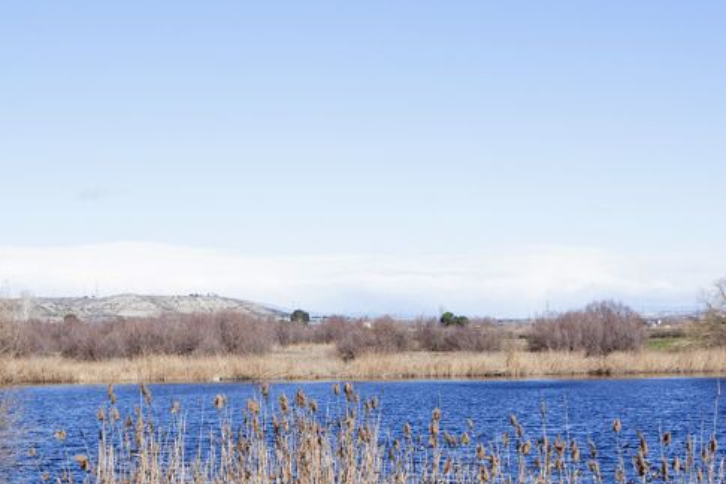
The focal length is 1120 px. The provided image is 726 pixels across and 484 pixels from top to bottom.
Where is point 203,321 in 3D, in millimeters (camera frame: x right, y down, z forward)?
(-7898, 3968, 55110)

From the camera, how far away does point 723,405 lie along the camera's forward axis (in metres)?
28.3

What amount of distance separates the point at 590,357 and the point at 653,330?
81.4 feet

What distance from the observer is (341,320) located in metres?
63.4

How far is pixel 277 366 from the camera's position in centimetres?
4447

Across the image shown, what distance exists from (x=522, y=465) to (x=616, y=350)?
42553 millimetres

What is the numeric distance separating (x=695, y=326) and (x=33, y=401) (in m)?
40.8

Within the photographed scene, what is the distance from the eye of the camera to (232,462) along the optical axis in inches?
378

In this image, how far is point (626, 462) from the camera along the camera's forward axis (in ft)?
54.9

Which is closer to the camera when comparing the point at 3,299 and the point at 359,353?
the point at 3,299

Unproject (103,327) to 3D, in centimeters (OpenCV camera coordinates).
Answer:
(-1313, 434, 5588)

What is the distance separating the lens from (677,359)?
4478 cm

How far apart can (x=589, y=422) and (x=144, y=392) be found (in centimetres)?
1564

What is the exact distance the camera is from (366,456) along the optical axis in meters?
9.20

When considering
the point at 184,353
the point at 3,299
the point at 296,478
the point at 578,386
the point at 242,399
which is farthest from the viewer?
the point at 184,353

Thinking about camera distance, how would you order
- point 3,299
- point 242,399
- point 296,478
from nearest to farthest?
point 296,478
point 3,299
point 242,399

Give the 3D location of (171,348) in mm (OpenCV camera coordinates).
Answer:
(-8964, 4987, 51675)

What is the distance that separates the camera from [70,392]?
42135 mm

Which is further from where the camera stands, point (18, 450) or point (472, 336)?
point (472, 336)

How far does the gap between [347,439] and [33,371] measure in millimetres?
35881

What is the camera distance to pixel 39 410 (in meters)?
33.6

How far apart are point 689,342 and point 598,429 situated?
3813 centimetres

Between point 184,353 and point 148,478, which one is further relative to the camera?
point 184,353
